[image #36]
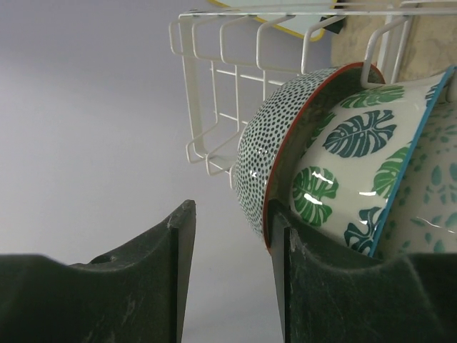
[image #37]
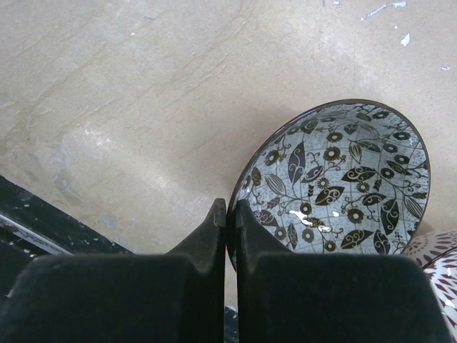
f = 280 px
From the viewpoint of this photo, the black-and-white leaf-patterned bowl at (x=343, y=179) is 17.7 cm away.
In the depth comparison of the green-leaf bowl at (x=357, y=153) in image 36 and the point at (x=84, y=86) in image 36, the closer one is the green-leaf bowl at (x=357, y=153) in image 36.
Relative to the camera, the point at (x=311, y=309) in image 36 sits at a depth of 6.9 cm.
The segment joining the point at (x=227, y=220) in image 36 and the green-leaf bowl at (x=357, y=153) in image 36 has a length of 48.4 cm.
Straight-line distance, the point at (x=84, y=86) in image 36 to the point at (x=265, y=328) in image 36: 63.6 cm.
